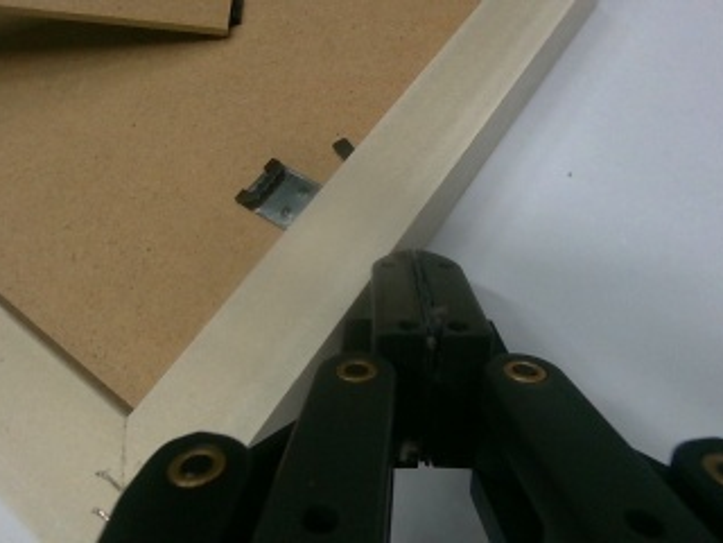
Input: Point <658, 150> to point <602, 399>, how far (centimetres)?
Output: 7.3 cm
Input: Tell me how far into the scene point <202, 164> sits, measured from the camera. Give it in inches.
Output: 5.7 in
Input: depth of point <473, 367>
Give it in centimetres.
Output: 7.3 cm
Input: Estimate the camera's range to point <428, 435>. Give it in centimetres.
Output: 7.6 cm
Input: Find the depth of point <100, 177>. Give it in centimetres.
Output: 15.1 cm
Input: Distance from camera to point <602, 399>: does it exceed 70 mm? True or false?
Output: true
